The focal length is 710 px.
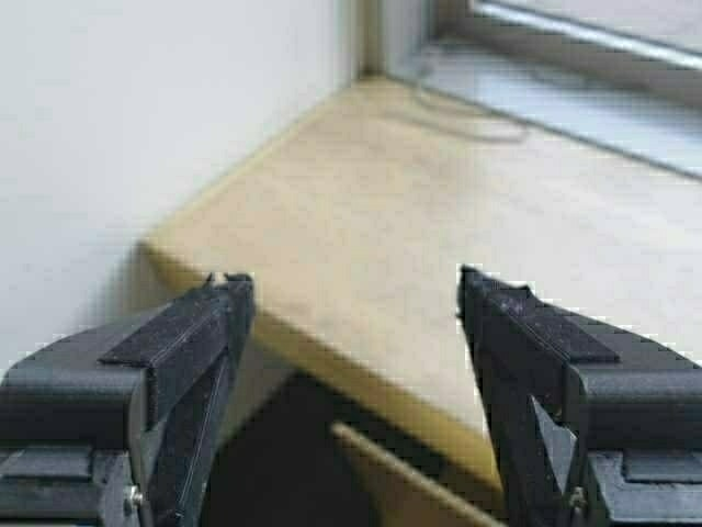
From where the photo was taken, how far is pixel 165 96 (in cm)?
88.7

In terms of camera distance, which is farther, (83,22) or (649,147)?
(649,147)

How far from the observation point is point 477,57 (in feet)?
4.17

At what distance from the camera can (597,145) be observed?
1.07m

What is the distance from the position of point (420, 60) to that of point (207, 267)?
596 millimetres

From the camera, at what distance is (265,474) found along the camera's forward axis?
4.586 ft

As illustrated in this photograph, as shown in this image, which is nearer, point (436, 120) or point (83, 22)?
point (83, 22)

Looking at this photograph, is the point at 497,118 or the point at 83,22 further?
the point at 497,118

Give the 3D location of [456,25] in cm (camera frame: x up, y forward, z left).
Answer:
(40.2, 130.7, -13.5)

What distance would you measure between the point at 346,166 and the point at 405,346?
1.124 feet

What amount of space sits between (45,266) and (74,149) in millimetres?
144

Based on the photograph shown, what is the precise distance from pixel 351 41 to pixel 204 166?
341 millimetres

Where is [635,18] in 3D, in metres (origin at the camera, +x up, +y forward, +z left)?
(0.353, 1.107, -0.393)

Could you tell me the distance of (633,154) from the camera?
3.436 ft

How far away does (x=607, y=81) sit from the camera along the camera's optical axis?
46.35 inches

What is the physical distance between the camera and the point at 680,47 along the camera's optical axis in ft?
3.65

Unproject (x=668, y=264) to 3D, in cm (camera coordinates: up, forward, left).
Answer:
(-2.4, 87.0, -34.9)

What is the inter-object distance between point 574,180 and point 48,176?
2.221 feet

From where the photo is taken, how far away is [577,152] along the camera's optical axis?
105.6cm

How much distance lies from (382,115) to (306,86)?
0.13 m

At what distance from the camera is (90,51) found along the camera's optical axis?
0.78 m
